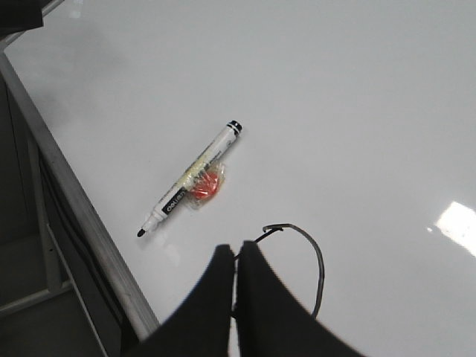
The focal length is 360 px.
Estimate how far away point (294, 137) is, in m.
0.35
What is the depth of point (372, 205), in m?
0.30
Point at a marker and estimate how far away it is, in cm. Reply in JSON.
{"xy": [227, 137], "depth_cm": 34.8}
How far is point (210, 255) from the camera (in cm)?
32.3
